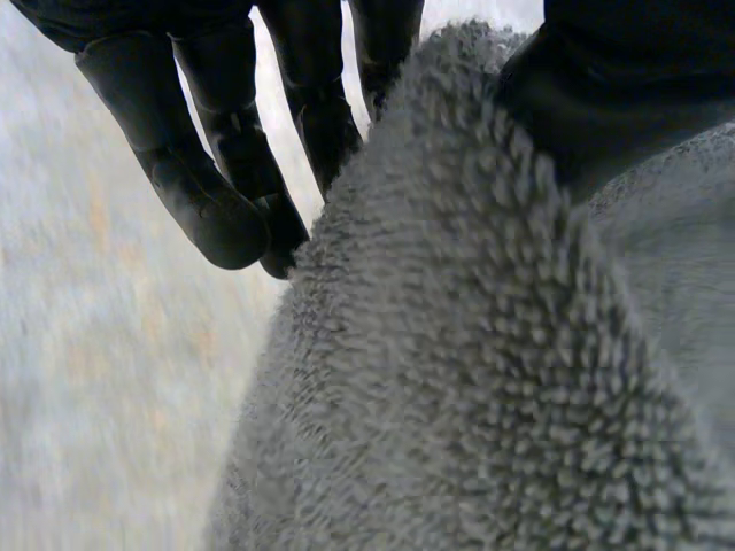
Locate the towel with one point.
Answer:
(482, 369)

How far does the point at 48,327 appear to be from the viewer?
542mm

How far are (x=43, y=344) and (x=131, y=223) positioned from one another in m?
0.18

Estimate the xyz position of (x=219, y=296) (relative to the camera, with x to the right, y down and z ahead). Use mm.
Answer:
(-195, 23, 590)

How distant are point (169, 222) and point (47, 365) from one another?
225mm

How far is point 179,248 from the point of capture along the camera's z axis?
59.6 cm

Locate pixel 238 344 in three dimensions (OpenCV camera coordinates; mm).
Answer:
(-168, 85, 579)

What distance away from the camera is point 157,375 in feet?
1.81

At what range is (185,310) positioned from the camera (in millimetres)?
578

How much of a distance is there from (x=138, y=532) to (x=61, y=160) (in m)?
0.48

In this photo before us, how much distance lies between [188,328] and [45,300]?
6.86 inches

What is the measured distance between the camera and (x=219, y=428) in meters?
0.55

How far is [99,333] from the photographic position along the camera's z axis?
1.808 feet

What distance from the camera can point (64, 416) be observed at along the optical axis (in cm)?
52.2

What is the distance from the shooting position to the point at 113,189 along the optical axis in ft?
1.96
